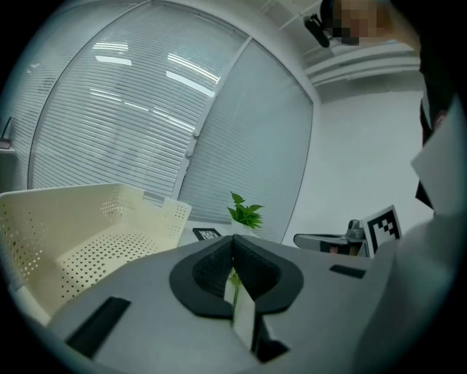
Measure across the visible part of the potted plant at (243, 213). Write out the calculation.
Real span: about 14.2 cm
Edge pixels: (229, 213), (259, 214)
Span in pixels = sqrt((259 - 229)^2 + (214 - 213)^2) = 30 px
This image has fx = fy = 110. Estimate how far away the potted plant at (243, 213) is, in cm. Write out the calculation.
Distance = focal length * real span / span in pixels = 110 * 14.2 / 30 = 52.1 cm
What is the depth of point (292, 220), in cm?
104.0
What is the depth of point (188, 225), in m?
0.484
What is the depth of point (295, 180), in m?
1.008
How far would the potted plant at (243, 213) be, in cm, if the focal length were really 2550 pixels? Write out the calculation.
Distance = focal length * real span / span in pixels = 2550 * 14.2 / 30 = 1207.0 cm
